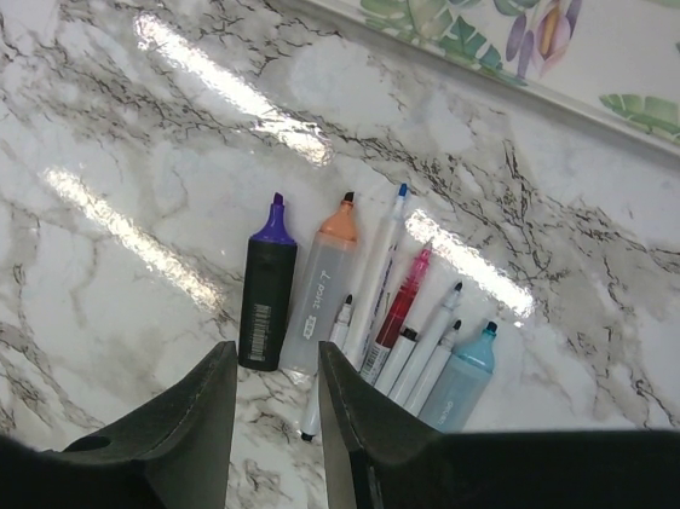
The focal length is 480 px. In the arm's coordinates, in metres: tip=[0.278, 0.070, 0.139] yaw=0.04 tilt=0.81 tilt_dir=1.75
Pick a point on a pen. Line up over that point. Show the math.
Pen: pixel (310, 423)
Where the gripper would land: (315, 312)
Gap right in the image ≈ -0.005 m
Gap up in the image ≈ -0.065 m
Image right, in the arm's axes = (cos(yaw), sin(yaw)) = (cos(0.04), sin(0.04)) = (0.999, 0.040)
Image up, in the arm's axes = (-sin(yaw), cos(yaw)) = (-0.040, 0.999)
Move = gap right · image right + gap up · image up = -0.005 · (0.999, 0.040) + (-0.065) · (-0.040, 0.999) = (-0.002, -0.065) m
New position = tip + move = (0.278, 0.070) + (-0.002, -0.065) = (0.276, 0.005) m
Length of the move = √((-0.002)² + (-0.065)²) = 0.065 m
Lined up before the move (within 0.02 m)? 0.065 ≥ 0.02, so no
